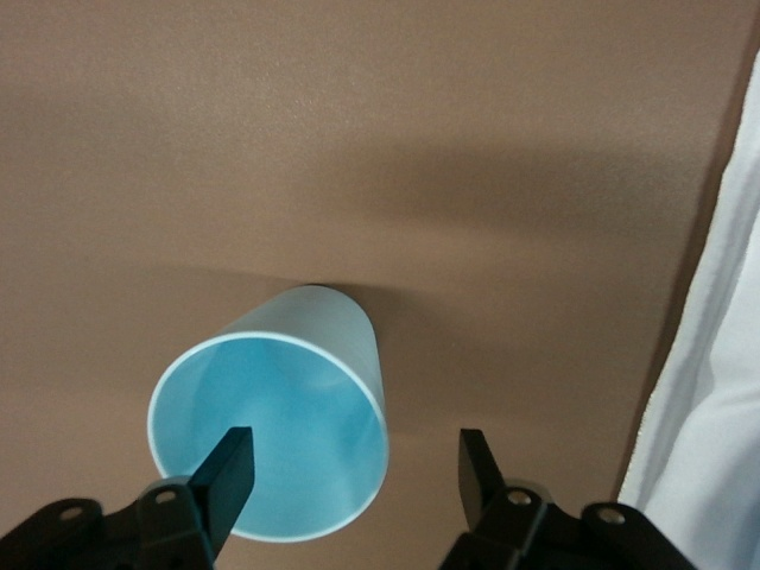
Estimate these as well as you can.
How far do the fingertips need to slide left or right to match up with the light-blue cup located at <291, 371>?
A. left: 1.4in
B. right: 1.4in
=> A.
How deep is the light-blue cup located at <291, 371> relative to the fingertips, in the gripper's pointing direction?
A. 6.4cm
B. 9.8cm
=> A.
